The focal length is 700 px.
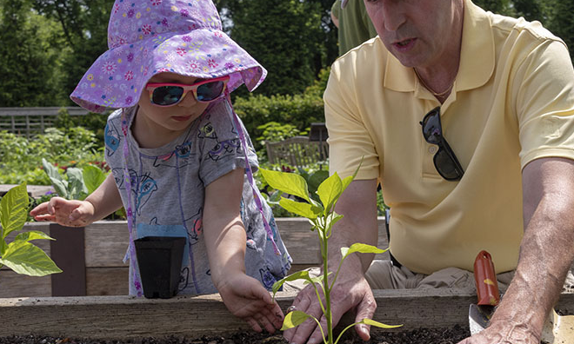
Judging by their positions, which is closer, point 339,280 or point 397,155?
point 339,280

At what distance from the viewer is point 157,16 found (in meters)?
1.81

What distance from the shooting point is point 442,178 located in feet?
6.46

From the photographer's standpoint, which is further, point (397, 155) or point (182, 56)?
point (397, 155)

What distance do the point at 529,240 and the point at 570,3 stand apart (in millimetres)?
30005

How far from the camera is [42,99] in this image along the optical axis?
2926cm

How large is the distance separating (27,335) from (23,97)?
1164 inches

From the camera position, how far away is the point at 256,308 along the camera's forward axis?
1.60 metres

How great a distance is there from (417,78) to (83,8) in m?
34.4

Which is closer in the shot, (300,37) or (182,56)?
(182,56)

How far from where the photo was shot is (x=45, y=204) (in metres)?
1.94

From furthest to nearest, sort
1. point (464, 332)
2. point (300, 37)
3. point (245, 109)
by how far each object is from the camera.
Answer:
point (300, 37)
point (245, 109)
point (464, 332)

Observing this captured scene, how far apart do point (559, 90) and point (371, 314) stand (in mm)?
713

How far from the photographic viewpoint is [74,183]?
3862mm

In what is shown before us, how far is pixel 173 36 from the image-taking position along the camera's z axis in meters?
1.77

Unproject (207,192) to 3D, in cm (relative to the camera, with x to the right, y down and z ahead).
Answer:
(-22, 6, 193)

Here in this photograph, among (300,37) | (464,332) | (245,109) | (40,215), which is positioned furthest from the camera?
(300,37)

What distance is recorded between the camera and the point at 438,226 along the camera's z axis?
199 centimetres

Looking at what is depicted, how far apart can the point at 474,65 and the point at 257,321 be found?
0.89 meters

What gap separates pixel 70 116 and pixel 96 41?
30.3ft

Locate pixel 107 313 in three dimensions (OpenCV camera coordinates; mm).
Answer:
(-418, 329, 1648)

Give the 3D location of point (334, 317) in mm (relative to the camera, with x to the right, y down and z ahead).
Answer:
(106, 325, 1585)

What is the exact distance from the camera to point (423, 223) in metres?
2.04
